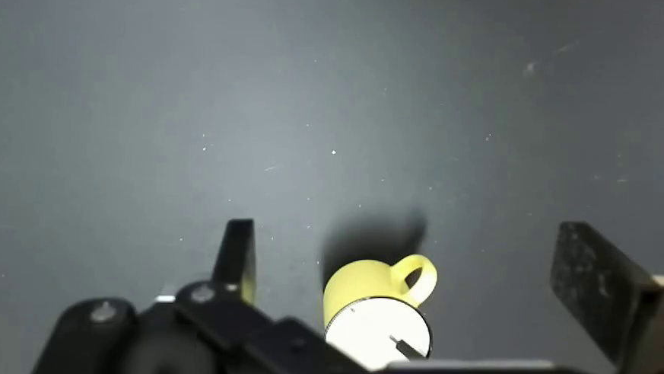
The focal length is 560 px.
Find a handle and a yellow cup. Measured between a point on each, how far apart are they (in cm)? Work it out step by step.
Handle: at (417, 262), depth ≈ 52.3 cm
Yellow cup: at (366, 279), depth ≈ 51.2 cm
Difference across the image ≈ 5.1 cm
Depth difference = 52.3 - 51.2 = 1.1 cm
Total distance = sqrt(difference across the image^2 + depth difference^2) = sqrt(5.1^2 + 1.1^2) = 5.2 cm
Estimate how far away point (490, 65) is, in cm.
50.5
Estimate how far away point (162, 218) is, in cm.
54.0
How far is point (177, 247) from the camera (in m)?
0.550
